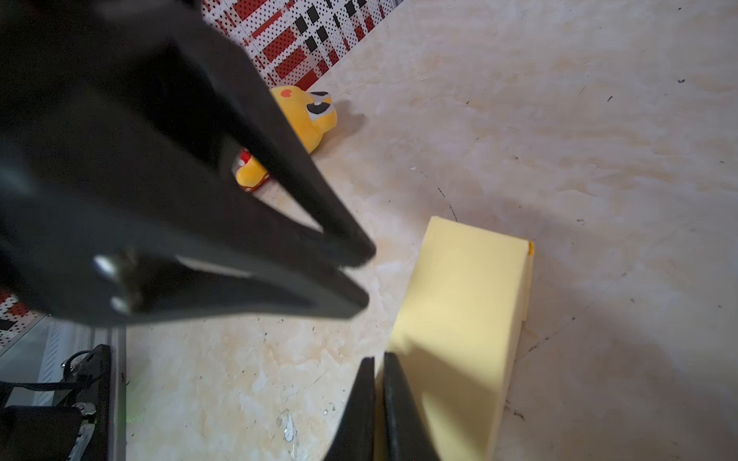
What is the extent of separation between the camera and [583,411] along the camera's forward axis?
0.145 meters

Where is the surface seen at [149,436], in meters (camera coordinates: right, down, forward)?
(-0.208, 0.183, 0.260)

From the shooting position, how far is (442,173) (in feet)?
0.873

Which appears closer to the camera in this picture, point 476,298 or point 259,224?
point 259,224

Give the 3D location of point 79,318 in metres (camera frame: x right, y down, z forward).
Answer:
(-0.076, 0.022, 0.072)

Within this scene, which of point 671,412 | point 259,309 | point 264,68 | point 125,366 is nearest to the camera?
point 259,309

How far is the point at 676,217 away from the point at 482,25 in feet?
1.093

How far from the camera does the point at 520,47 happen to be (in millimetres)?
311

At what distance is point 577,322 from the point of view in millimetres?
165

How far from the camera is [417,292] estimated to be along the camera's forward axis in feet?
0.346

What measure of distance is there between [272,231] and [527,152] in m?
0.251

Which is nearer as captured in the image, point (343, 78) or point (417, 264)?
point (417, 264)

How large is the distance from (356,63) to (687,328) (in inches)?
19.80

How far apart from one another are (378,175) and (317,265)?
0.240 m

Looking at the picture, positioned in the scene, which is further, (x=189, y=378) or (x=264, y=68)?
(x=264, y=68)

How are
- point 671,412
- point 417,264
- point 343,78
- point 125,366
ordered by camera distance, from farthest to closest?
point 343,78 > point 125,366 > point 671,412 > point 417,264

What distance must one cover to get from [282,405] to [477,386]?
192 mm

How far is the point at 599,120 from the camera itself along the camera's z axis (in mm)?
223

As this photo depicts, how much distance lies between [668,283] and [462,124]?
0.209 m

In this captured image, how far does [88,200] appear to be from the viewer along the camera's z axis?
0.135 feet

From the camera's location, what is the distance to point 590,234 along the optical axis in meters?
0.185

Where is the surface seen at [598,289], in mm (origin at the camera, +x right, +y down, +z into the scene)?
(150, 36, 168)

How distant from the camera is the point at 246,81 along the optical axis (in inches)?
2.91
